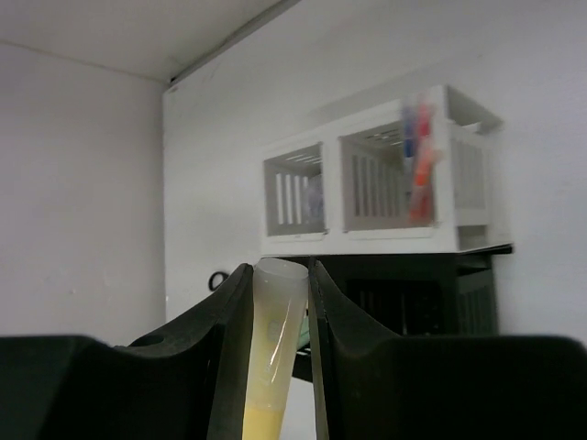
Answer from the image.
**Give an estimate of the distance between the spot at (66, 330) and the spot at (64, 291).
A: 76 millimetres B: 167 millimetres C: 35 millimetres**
A

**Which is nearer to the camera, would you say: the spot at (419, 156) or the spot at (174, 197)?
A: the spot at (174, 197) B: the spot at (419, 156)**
B

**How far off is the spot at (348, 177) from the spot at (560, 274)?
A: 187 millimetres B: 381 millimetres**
A

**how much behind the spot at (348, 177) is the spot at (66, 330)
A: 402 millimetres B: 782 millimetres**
A

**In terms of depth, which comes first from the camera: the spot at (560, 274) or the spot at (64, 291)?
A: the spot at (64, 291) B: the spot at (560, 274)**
B

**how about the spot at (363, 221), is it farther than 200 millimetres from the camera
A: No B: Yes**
B

